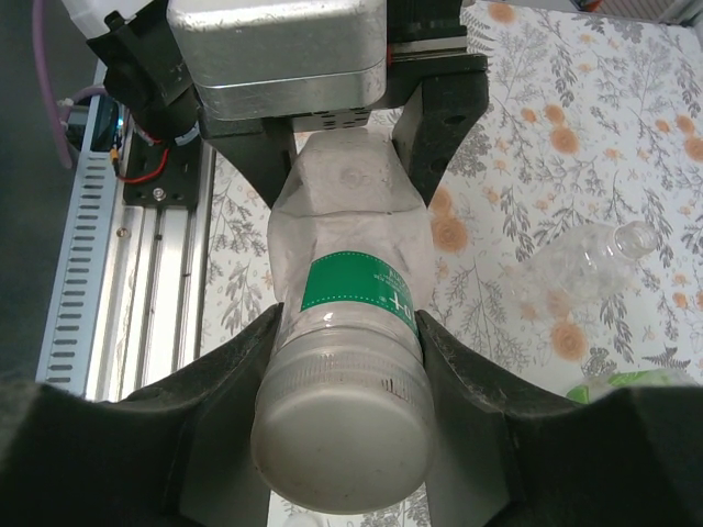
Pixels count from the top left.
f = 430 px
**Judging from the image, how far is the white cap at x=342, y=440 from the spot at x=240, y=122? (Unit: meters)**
~0.104 m

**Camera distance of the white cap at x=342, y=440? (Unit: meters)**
~0.088 m

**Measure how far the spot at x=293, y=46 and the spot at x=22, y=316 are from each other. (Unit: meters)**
~0.421 m

